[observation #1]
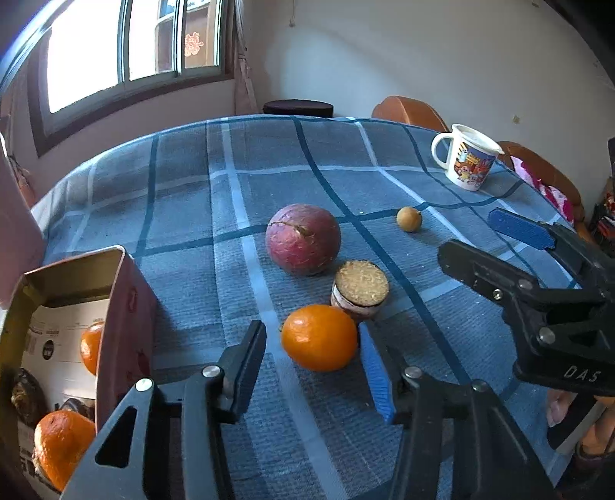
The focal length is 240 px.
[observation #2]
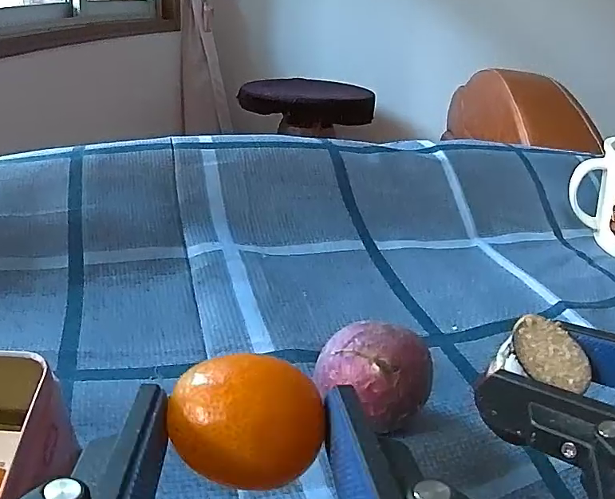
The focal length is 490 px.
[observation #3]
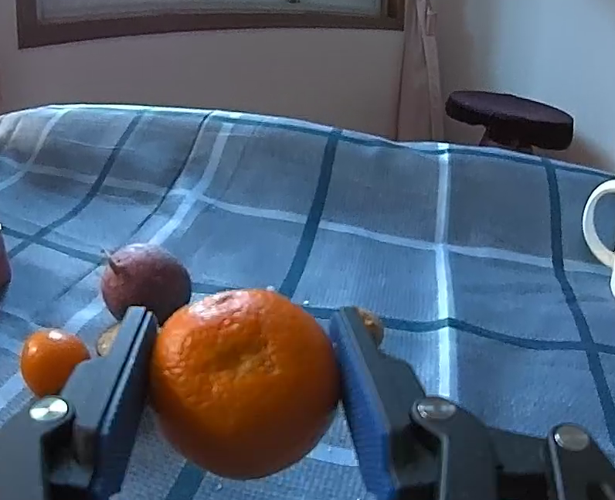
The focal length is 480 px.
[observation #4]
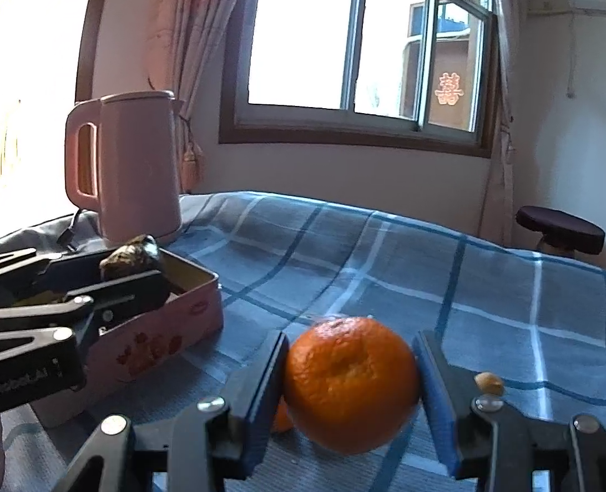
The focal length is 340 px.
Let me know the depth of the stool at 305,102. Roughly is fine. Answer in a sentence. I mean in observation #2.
From the lens, the stool at 305,102 is about 79 inches away.
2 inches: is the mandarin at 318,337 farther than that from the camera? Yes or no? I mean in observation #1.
yes
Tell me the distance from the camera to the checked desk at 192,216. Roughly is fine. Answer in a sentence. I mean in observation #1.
Along the camera's viewing axis, the checked desk at 192,216 is 8 inches out.
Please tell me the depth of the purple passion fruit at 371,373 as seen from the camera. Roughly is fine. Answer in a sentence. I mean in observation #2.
Looking through the camera, the purple passion fruit at 371,373 is about 7 inches away.
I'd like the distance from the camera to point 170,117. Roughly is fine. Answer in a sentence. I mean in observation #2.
The z-distance from the camera to point 170,117 is 89 inches.
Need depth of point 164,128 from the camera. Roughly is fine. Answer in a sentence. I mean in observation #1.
From the lens, point 164,128 is about 43 inches away.
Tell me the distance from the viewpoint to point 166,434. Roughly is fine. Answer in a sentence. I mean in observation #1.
The range from the camera to point 166,434 is 2 inches.
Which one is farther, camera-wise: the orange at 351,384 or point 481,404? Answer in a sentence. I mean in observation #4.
Of the orange at 351,384 and point 481,404, the one with the larger depth is the orange at 351,384.
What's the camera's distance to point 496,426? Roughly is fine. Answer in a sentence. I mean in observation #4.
Looking through the camera, point 496,426 is about 2 inches away.
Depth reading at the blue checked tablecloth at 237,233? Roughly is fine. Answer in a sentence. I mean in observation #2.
The distance between the lens and the blue checked tablecloth at 237,233 is 13 inches.
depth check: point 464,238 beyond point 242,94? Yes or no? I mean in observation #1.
no
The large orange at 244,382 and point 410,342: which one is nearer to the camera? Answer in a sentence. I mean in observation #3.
Weighing the large orange at 244,382 against point 410,342 for camera distance, the nearer is the large orange at 244,382.
